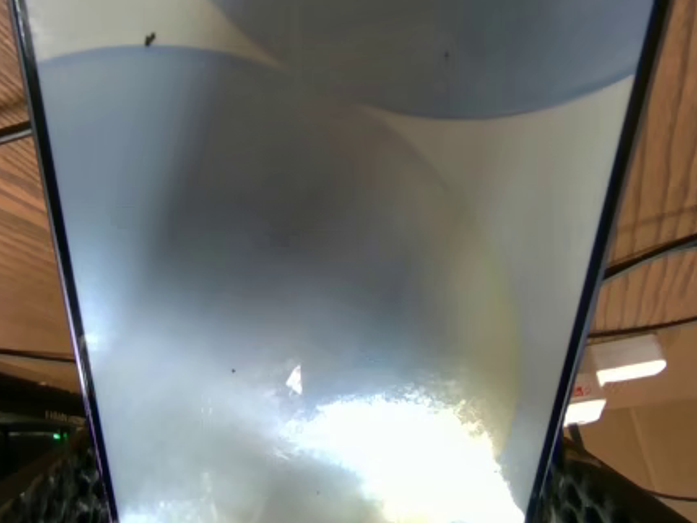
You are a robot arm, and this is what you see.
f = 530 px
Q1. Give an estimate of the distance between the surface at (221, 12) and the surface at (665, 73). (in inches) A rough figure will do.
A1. Measured in 3D, the distance from the surface at (221, 12) to the surface at (665, 73) is 7 inches.

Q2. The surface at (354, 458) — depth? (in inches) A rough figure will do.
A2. The estimated depth of the surface at (354, 458) from the camera is 3 inches.

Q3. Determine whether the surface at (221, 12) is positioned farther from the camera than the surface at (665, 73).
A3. No

